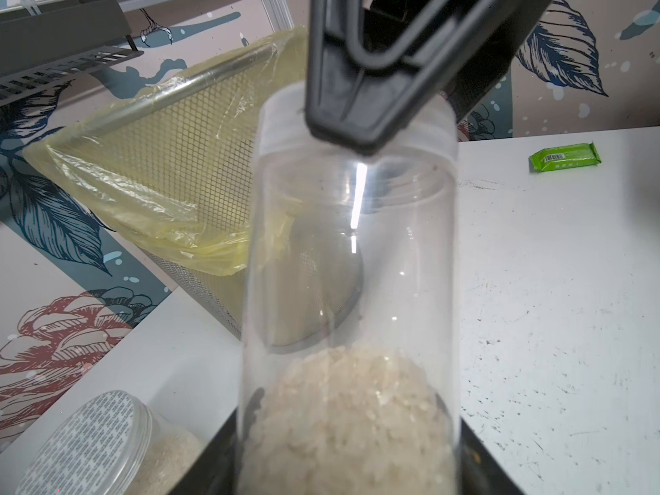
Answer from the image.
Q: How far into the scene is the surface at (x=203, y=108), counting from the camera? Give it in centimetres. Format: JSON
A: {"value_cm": 18.2}
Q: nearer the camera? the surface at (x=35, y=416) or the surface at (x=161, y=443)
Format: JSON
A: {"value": "surface at (x=161, y=443)"}
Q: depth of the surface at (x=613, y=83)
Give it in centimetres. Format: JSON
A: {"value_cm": 43.1}
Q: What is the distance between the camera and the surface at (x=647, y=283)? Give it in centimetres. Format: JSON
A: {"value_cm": 25.7}
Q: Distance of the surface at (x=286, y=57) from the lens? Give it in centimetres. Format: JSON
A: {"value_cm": 20.4}
